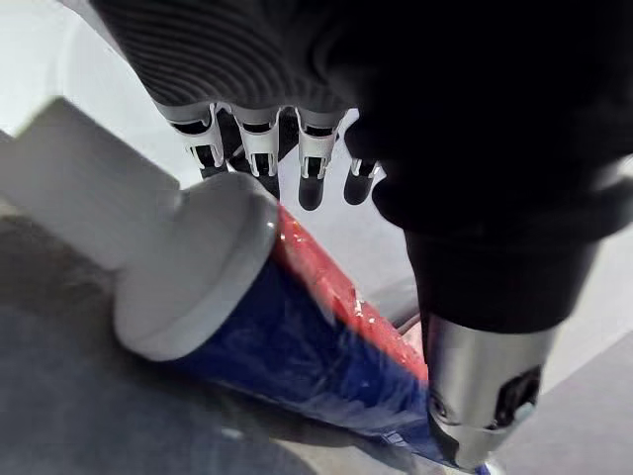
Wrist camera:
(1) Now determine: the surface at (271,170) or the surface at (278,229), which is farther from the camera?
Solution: The surface at (271,170), I'd say.
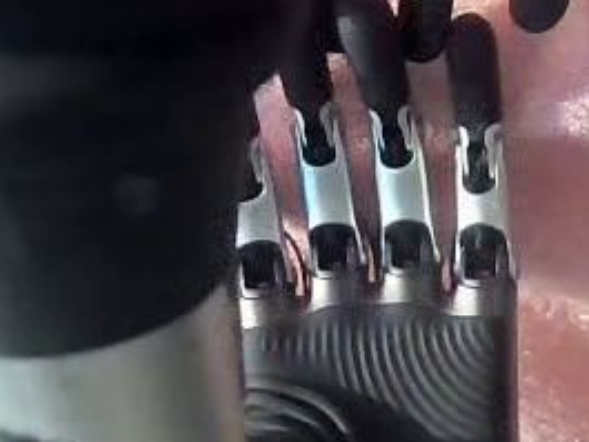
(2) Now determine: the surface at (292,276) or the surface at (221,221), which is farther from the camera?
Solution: The surface at (292,276), I'd say.
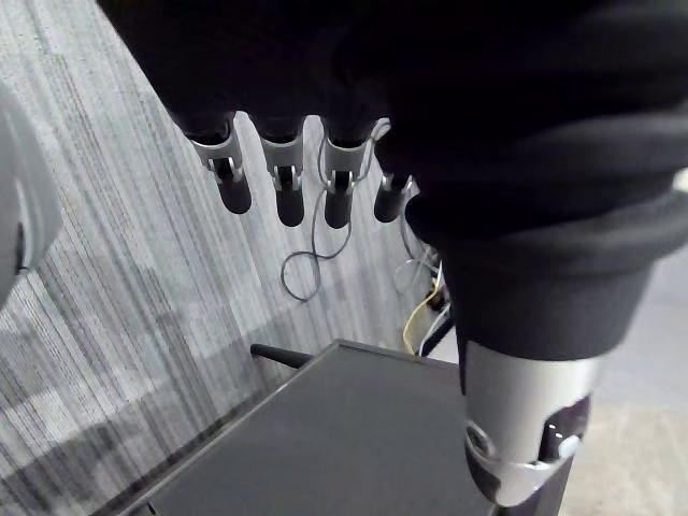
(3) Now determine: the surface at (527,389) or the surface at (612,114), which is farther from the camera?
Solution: The surface at (527,389), I'd say.
